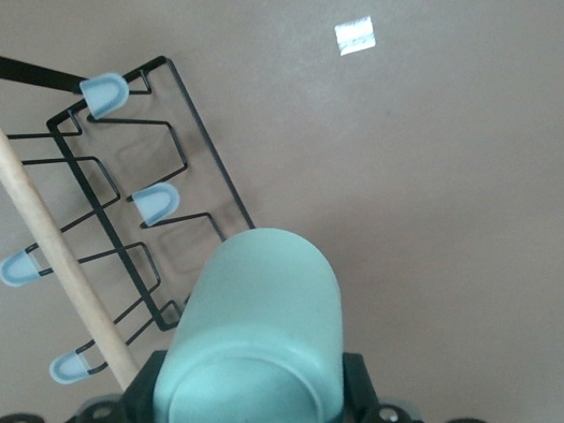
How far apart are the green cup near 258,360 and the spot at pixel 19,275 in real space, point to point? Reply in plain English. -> Roughly 21.3 cm.
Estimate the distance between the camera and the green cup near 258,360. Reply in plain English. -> Depth: 11.2 cm.
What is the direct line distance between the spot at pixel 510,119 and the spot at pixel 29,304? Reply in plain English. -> It comes to 50.1 cm.
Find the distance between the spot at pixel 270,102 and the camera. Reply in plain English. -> The depth is 37.2 cm.
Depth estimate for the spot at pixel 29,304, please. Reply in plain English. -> That's 43.6 cm.
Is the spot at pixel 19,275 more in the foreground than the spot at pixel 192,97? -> Yes
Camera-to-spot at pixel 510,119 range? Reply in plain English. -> I'd estimate 35.1 cm.
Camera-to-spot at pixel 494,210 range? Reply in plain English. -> About 36.7 cm.
